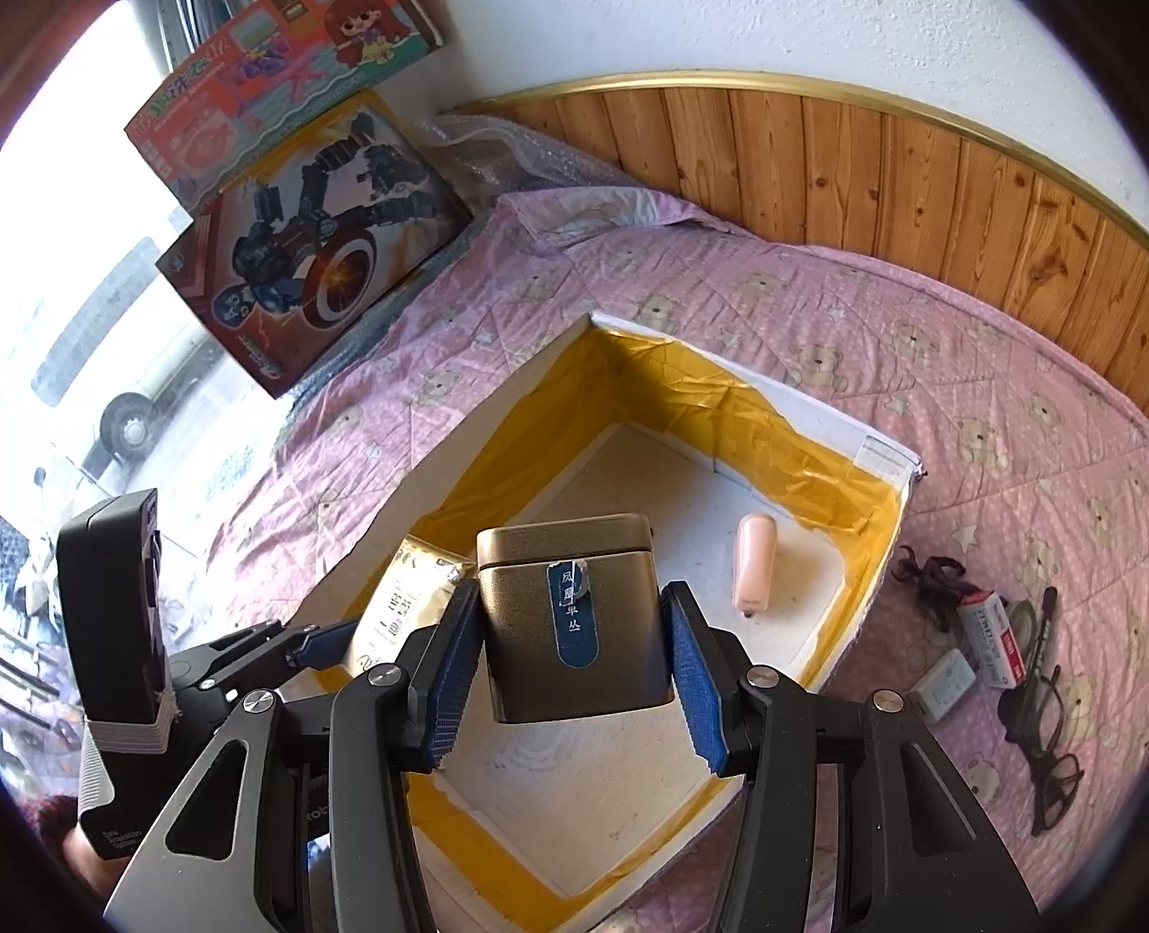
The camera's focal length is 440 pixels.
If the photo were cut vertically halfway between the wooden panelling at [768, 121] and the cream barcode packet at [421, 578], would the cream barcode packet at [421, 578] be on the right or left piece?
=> Left.
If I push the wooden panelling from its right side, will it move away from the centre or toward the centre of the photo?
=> Toward the centre.
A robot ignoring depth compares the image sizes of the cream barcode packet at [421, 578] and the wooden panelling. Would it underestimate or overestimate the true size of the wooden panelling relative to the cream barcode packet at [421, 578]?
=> Underestimate.
